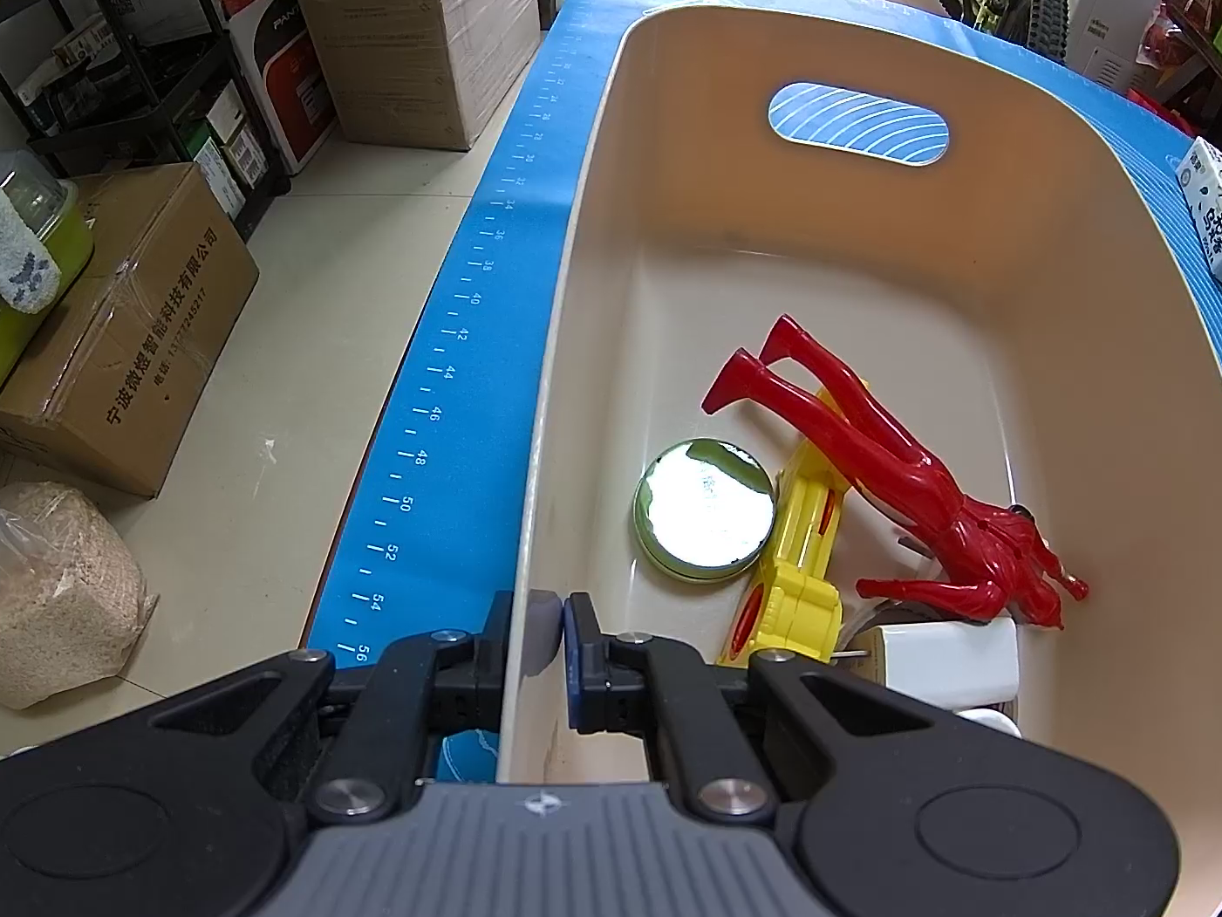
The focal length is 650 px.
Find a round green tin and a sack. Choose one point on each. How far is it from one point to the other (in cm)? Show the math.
Round green tin: pixel (706, 510), depth ≈ 21.1 cm
Sack: pixel (19, 589), depth ≈ 53.7 cm
Offset in the image plane ≈ 64.8 cm
Depth offset = 53.7 - 21.1 = 32.6 cm
Distance = √(offset in the image plane² + depth offset²) = √(64.8² + 32.6²) = 72.5 cm
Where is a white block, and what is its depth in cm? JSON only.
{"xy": [945, 663], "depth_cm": 16.2}
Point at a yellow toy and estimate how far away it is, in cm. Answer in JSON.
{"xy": [802, 563], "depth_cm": 18.4}
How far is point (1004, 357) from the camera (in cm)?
24.3
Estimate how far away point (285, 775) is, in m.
0.07
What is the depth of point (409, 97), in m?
0.91
